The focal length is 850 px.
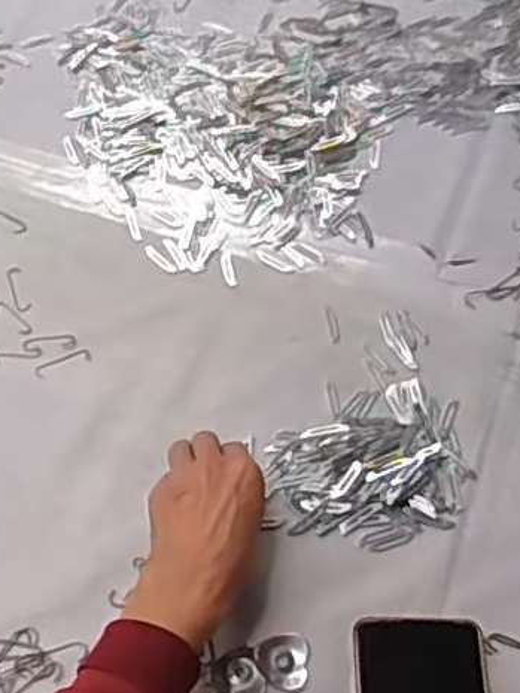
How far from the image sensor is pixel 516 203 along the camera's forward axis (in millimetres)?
731

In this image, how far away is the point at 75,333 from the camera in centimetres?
64.7

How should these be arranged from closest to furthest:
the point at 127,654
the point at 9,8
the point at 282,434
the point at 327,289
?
the point at 127,654 → the point at 282,434 → the point at 327,289 → the point at 9,8

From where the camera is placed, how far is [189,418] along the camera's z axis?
23.72 inches

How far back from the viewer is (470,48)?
833 mm

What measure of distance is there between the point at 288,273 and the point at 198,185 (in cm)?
11.9

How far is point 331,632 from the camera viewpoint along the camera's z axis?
51.7 centimetres

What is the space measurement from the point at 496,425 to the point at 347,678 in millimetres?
213

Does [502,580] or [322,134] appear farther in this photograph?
[322,134]

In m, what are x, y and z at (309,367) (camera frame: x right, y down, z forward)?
(0.035, 0.017, 0.639)

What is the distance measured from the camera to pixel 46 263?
686 millimetres

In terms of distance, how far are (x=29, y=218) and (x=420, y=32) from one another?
40.2cm

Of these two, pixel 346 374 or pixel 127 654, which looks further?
pixel 346 374

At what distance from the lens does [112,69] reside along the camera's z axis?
808 millimetres

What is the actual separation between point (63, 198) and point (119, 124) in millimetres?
96

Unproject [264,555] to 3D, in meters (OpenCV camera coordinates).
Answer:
(0.003, 0.138, 0.548)

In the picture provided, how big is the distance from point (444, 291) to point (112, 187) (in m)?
0.284

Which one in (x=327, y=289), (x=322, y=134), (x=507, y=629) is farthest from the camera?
(x=322, y=134)

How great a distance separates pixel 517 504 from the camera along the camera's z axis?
577 mm

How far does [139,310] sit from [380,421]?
0.203 m

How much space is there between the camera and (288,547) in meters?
0.552

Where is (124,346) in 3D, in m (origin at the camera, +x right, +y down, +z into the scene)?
(-0.103, 0.001, 0.641)

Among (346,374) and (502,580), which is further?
(346,374)
